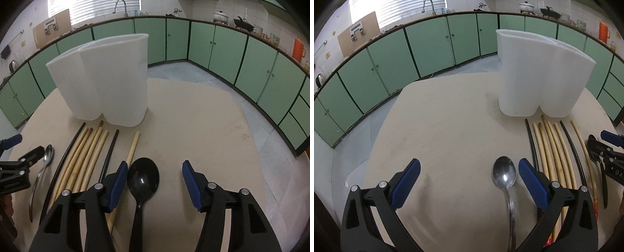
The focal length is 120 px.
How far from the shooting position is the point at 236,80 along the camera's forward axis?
106.9 centimetres

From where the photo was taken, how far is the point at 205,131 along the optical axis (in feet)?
0.545

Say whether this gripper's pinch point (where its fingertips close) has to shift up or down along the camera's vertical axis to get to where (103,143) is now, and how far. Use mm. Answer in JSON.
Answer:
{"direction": "up", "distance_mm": 21}

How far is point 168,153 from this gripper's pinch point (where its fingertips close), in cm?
2.5

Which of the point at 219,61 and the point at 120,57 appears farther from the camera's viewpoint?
the point at 219,61

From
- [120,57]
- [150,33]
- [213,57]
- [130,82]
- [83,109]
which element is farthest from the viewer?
[213,57]

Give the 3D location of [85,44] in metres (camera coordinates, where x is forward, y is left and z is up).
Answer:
(0.127, 0.112, 0.141)

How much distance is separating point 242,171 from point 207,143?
0.067m

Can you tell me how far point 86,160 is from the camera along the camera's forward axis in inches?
5.36

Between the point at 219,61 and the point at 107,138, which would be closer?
the point at 107,138

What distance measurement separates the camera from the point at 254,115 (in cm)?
89.8

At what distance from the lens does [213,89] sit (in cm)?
24.2

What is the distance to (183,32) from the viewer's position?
125.0 cm

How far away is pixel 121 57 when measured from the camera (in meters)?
0.085

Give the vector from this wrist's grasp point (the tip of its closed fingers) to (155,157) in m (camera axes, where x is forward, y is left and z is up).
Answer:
(0.014, 0.001, 0.006)

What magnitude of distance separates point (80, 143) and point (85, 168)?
1.92 inches

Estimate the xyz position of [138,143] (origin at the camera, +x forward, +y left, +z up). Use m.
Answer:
(0.157, 0.022, -0.014)

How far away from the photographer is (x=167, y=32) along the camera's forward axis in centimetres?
117.2

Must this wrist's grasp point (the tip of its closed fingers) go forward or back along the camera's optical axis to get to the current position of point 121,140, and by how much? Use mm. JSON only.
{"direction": "forward", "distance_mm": 31}

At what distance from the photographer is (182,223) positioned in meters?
0.093

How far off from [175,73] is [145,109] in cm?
141.4

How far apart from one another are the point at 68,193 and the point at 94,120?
14.7cm

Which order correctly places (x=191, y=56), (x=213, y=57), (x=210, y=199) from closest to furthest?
(x=210, y=199) < (x=213, y=57) < (x=191, y=56)

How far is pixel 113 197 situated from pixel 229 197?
8.1 centimetres

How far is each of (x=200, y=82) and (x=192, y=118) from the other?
4.152ft

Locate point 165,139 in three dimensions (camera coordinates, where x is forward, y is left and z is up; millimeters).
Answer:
(160, -13, -9)
